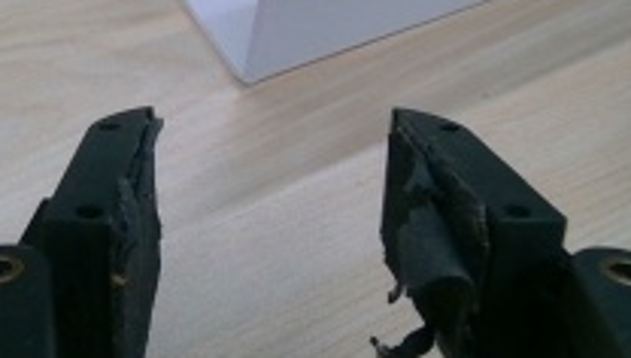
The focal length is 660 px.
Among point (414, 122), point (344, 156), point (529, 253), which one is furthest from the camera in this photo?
point (344, 156)

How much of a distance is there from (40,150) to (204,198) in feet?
0.139

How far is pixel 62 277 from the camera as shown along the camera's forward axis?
7.2 cm

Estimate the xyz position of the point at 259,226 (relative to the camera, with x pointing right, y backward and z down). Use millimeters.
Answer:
(-14, -158, 11)

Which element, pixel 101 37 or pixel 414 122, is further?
pixel 101 37

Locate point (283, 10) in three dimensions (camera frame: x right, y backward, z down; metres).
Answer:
(-0.008, -0.159, -0.041)

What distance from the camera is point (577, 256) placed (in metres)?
0.077

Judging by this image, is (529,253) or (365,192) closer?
(529,253)

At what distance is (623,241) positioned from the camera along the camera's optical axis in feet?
0.591

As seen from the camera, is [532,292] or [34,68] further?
[34,68]

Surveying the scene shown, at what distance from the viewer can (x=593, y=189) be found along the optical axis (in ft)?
0.615

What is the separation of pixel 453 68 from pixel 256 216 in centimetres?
8.1

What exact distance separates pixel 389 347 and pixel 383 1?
91 mm

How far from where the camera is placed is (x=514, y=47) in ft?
0.697

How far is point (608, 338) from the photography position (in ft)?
0.217

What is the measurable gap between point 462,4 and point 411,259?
14.1 cm

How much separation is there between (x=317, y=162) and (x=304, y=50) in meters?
0.032

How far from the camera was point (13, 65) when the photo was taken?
16.6 cm

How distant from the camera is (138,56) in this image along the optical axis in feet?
0.583

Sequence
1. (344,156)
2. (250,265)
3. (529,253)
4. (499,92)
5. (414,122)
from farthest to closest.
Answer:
(499,92) → (344,156) → (250,265) → (414,122) → (529,253)

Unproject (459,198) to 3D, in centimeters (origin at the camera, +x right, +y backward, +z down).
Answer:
(1.8, -8.6, 0.2)

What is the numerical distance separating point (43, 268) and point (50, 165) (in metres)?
0.093

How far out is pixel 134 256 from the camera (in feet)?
0.264
